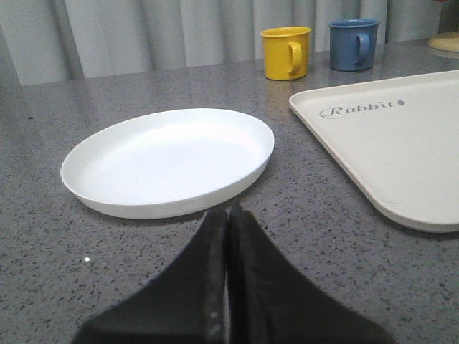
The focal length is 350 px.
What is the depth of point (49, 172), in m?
0.343
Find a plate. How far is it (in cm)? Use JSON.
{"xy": [168, 161], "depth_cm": 33.6}
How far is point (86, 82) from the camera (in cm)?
66.4
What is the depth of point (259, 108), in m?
0.450
